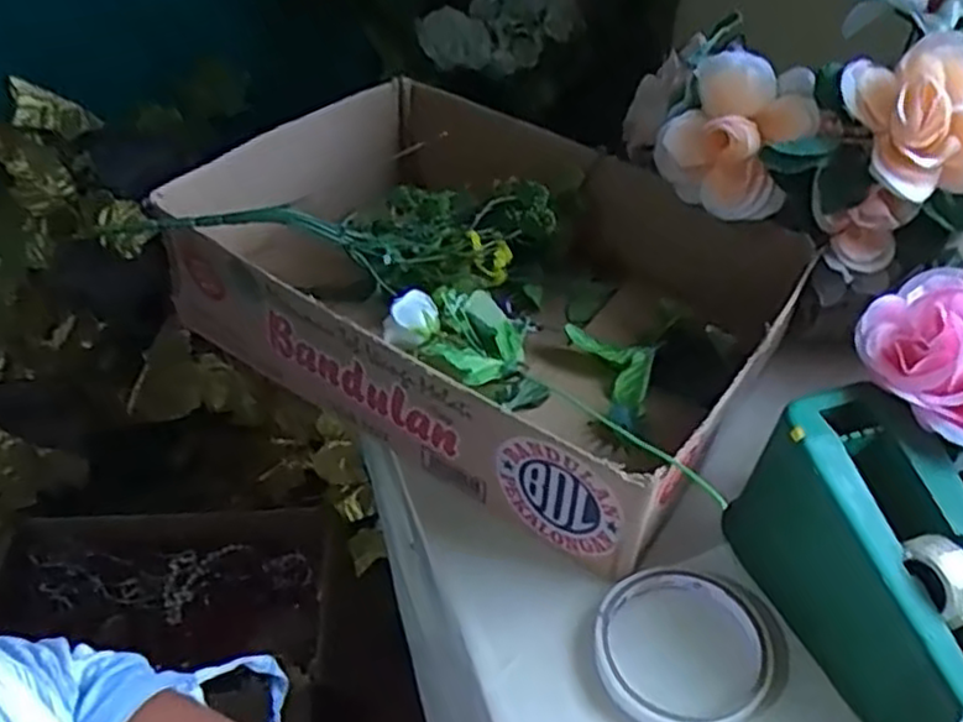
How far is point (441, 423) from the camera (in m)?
0.509
